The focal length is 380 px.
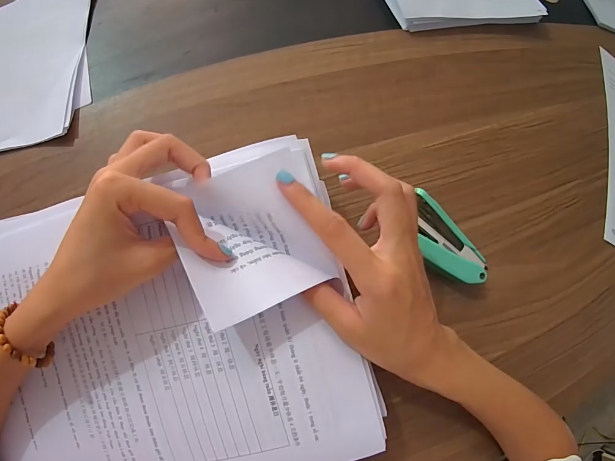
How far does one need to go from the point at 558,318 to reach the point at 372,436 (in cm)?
22.4

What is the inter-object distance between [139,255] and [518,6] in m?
0.469

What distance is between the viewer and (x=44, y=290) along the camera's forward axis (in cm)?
16.7

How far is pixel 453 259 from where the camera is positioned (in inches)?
11.14

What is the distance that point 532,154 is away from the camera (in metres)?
0.327

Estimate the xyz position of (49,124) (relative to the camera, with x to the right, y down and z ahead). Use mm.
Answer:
(-230, -96, 273)

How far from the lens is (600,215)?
1.089 feet

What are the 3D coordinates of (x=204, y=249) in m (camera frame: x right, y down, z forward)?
(-0.056, 0.010, 0.199)

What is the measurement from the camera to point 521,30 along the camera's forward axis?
354 mm

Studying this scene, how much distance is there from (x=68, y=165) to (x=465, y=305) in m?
0.363

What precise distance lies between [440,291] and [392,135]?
0.452 ft

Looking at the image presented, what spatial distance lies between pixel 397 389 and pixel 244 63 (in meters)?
0.307

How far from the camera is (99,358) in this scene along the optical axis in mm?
210

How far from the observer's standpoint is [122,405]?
20.6 centimetres

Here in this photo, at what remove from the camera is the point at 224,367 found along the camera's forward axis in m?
0.216

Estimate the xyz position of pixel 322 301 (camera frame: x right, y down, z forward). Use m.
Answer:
(0.009, 0.041, 0.218)

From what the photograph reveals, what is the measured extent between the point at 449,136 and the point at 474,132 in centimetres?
2.9

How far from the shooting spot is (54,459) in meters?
0.190
